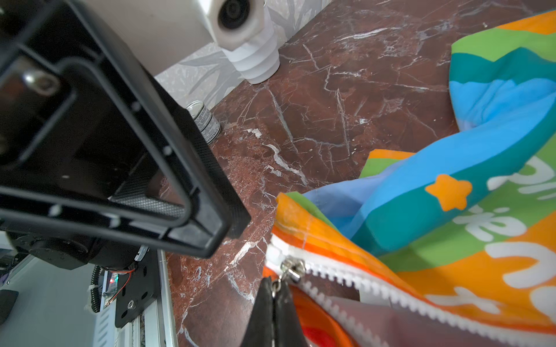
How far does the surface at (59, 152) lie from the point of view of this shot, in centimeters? 6.4 cm
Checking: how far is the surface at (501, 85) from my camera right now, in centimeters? 17.7 cm
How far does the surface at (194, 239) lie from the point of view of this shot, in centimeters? 6.2 cm
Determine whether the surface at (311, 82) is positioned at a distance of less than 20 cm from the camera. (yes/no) no
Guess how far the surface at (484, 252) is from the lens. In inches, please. 5.2 in
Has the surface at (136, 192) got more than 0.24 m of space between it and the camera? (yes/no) no
